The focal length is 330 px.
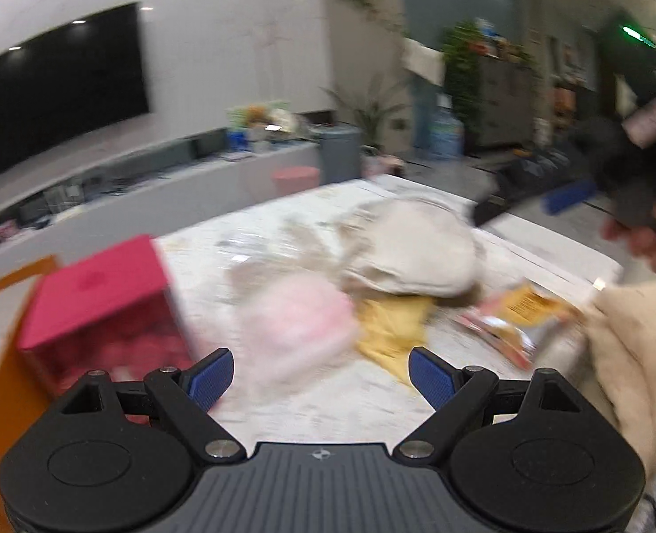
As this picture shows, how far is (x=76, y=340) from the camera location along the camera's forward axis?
0.535ft

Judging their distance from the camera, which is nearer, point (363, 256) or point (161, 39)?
point (363, 256)

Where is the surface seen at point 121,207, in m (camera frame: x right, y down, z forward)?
(-1.010, -0.295, 1.380)

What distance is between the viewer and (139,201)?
4.658ft

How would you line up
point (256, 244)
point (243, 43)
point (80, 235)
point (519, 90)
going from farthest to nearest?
1. point (519, 90)
2. point (243, 43)
3. point (80, 235)
4. point (256, 244)

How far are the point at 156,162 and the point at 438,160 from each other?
204.6 centimetres

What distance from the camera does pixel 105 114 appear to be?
1267 mm

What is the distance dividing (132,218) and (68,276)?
57.96 inches

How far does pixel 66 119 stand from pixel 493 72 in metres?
3.12

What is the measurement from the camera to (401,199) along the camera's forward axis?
0.36 m

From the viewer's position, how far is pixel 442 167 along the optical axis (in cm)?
226.7

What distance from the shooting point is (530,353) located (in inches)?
9.35

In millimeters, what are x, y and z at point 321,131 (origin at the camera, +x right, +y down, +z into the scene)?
(-32, -764, 1762)

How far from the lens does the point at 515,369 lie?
0.23m

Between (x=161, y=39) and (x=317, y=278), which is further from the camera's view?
(x=161, y=39)

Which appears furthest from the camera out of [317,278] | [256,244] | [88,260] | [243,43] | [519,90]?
[519,90]

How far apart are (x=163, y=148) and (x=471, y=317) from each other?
183.7 cm

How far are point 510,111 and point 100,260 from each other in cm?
336.0

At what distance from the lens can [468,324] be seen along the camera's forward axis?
0.930ft

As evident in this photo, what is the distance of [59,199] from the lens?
132.4 centimetres

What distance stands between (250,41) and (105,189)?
1.19 meters

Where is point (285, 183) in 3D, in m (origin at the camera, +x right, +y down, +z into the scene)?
(-0.194, -0.383, 1.481)

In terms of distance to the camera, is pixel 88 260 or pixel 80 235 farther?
pixel 80 235
